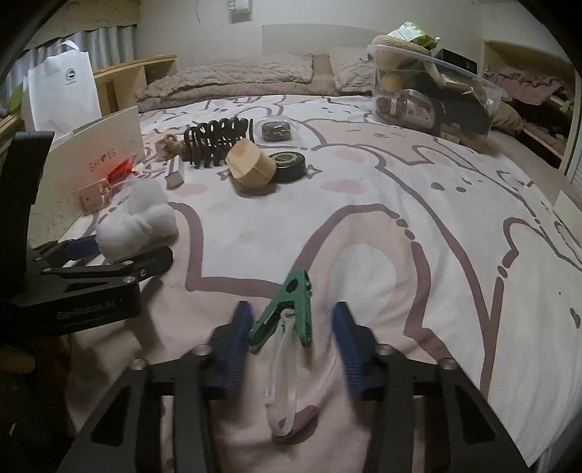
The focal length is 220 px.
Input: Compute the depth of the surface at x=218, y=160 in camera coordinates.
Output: Close to 275mm.
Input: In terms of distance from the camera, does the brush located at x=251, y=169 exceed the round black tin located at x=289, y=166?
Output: no
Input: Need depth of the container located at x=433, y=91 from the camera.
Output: 353mm from the camera.
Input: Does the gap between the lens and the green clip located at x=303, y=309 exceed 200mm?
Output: no
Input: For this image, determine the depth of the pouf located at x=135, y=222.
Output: Roughly 141mm.
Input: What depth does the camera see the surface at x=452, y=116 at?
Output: It's roughly 375mm from the lens.
